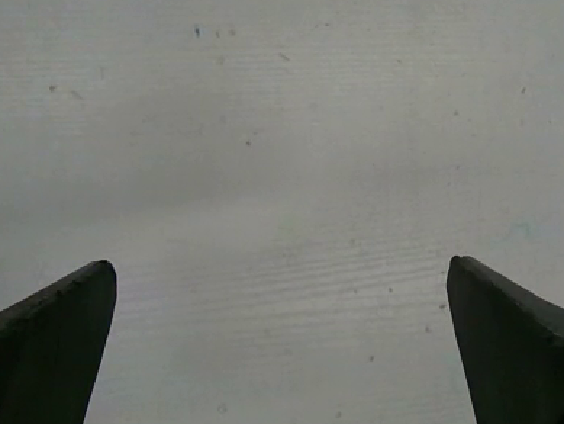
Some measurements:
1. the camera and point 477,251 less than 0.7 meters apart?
Yes.
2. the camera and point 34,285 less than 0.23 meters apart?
No.
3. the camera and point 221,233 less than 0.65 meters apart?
Yes.
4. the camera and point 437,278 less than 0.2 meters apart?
No.
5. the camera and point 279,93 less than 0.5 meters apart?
Yes.
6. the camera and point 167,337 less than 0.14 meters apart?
No.
